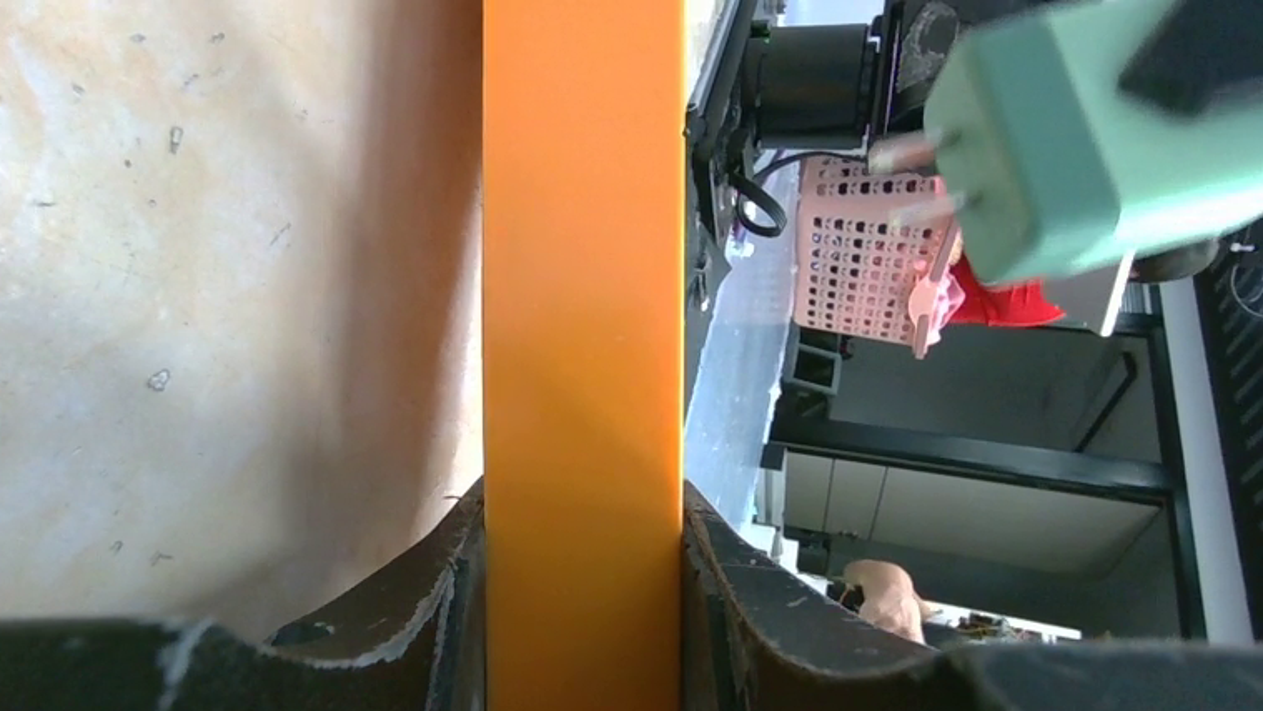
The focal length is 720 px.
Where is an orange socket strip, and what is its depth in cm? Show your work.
Pixel: (586, 95)
Opposite edges: (485, 384), (681, 384)
Apparent size = 681 - 485 = 196 px
Real size ~ 3.0 cm
Depth = focal length * real size / apparent size = 720 * 3.0 / 196 = 11.0 cm
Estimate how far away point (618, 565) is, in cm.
11.1
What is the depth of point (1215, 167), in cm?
11.3
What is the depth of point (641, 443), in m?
0.110
